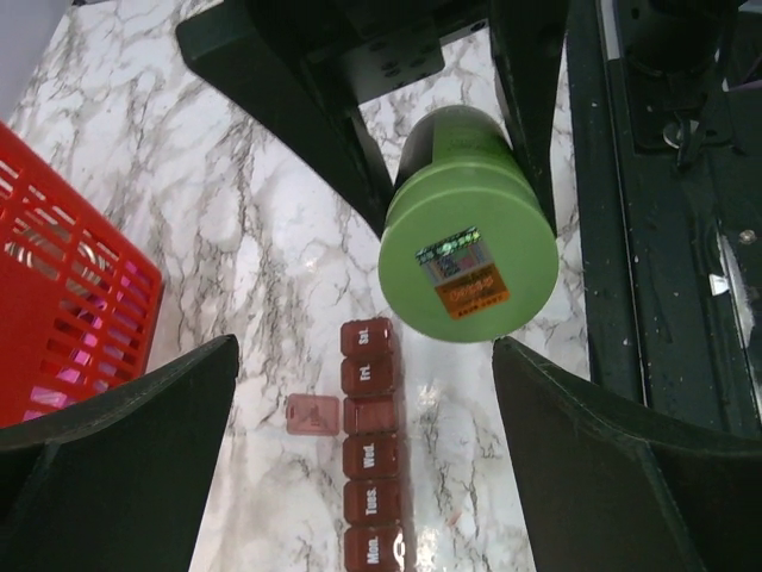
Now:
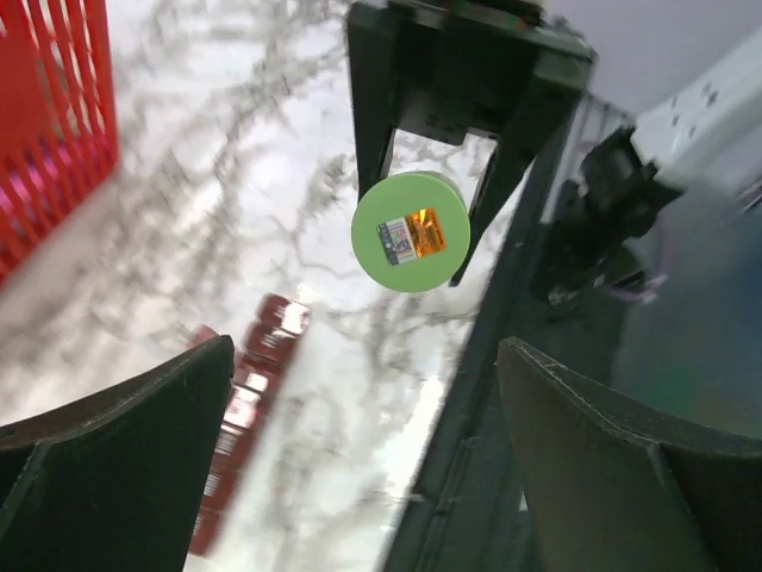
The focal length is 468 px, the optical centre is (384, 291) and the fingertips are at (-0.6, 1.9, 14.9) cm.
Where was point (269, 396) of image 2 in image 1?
[396, 428]
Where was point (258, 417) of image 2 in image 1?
[397, 457]
